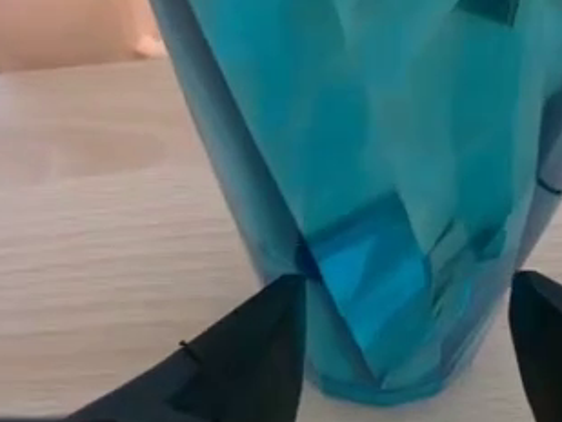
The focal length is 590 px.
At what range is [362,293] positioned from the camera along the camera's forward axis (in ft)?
0.38

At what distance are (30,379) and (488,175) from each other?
0.14 metres

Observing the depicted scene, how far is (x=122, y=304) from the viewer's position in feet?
0.61

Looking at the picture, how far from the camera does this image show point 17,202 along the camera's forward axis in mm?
220

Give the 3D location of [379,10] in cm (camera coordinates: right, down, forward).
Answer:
(1.1, -2.3, 6.7)

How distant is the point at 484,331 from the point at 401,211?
0.203 ft

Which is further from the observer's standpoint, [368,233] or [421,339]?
[421,339]

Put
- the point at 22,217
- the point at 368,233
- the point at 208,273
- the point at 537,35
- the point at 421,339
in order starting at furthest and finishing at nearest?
the point at 22,217 > the point at 208,273 > the point at 421,339 > the point at 368,233 > the point at 537,35

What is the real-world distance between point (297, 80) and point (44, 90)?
0.704 feet

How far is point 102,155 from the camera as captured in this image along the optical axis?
0.23 metres

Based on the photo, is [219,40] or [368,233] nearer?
[219,40]

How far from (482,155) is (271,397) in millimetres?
45

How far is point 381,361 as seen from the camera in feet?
0.45

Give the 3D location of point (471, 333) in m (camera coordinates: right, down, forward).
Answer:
(0.044, 0.028, 0.133)

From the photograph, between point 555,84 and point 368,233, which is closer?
point 555,84

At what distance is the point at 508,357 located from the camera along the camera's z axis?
161 millimetres

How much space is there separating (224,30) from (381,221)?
41mm

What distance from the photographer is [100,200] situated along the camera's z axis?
8.53 inches

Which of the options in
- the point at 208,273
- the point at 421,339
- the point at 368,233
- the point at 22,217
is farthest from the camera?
the point at 22,217

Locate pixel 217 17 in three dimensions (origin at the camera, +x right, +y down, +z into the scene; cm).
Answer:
(-0.8, -2.4, 7.3)

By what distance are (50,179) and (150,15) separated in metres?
0.12

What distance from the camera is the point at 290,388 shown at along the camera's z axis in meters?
0.09

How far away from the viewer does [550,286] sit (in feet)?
0.30
